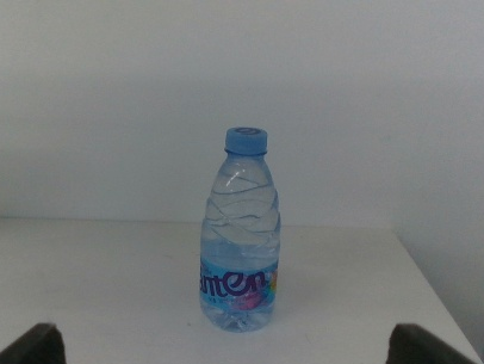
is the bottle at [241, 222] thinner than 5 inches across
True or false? True.
